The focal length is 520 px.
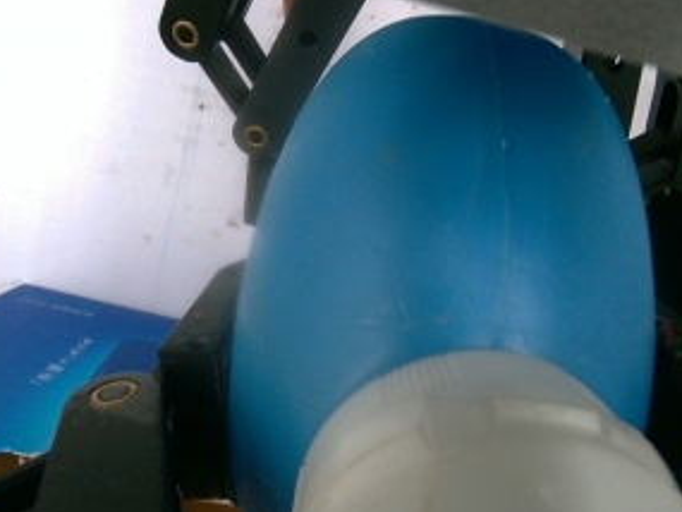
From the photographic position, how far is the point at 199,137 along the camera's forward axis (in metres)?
0.337

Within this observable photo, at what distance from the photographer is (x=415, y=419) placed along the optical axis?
0.053 meters

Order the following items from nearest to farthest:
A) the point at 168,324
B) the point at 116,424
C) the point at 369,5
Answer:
the point at 116,424
the point at 369,5
the point at 168,324

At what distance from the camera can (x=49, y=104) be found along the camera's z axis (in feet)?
1.087

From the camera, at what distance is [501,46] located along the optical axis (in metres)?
0.078

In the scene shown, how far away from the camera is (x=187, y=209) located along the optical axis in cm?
34.8

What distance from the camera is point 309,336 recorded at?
6.9cm

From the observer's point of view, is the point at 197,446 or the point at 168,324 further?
the point at 168,324

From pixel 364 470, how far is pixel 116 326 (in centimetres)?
31.6

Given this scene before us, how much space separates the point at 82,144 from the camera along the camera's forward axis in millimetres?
338

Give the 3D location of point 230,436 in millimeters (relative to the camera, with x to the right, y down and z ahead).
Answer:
(-16, 27, 78)

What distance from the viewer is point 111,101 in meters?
0.331

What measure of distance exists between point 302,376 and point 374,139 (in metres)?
0.033

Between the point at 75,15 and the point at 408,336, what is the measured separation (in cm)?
34.2

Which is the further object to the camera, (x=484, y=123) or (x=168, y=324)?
(x=168, y=324)

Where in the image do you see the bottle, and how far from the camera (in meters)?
(453, 233), 0.066 meters

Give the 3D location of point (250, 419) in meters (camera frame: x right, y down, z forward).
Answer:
(-0.013, 0.023, 0.074)

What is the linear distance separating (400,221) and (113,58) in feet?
1.047
